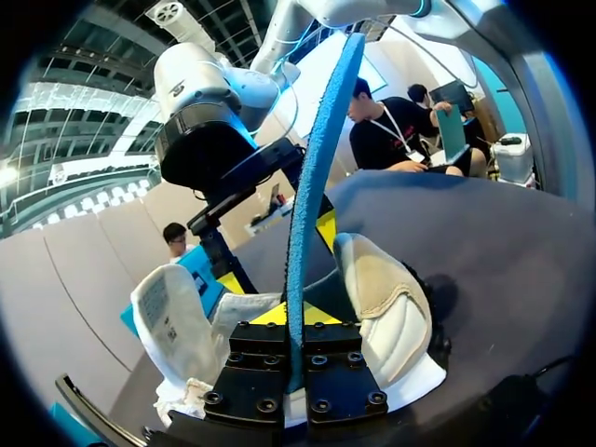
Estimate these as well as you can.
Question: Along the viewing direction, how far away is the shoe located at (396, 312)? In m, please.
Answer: The depth is 0.076 m.

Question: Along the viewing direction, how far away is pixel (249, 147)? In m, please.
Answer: The depth is 0.156 m.

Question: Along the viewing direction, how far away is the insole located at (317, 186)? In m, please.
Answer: The depth is 0.069 m.

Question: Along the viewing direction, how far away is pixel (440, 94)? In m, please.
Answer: The depth is 1.410 m.

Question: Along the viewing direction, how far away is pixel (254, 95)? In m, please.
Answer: The depth is 0.250 m.

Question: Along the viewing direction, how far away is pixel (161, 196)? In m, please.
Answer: The depth is 2.102 m.

